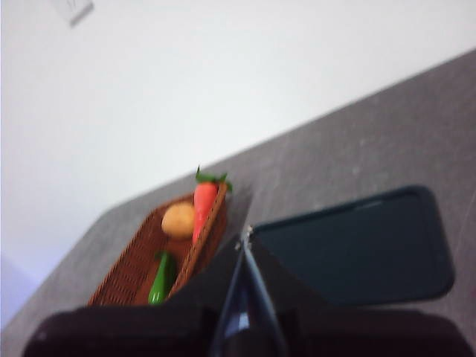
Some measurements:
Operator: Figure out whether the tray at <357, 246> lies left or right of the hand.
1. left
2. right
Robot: 2.
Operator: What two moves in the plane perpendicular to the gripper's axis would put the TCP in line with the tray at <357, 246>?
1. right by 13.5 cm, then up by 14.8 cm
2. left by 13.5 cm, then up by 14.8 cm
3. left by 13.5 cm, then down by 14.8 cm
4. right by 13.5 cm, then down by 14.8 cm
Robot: 4.
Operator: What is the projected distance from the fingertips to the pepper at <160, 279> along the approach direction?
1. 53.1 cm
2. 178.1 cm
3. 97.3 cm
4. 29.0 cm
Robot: 4.
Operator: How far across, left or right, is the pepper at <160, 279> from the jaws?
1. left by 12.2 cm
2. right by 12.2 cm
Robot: 1.
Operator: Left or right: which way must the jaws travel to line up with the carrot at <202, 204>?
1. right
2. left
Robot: 2.
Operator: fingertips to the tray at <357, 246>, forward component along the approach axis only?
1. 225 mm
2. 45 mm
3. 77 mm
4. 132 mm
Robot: 1.
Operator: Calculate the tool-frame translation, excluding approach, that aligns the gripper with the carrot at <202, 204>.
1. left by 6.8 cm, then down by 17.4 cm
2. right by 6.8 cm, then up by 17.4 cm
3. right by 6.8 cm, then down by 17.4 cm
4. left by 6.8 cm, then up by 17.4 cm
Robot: 1.
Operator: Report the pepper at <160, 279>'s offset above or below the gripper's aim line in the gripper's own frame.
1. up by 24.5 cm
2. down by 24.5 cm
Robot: 2.
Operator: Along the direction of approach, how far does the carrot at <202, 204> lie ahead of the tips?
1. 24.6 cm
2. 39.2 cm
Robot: 2.
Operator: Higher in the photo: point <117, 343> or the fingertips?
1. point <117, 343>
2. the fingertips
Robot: 2.
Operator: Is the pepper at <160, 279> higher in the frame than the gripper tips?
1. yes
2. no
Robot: 2.
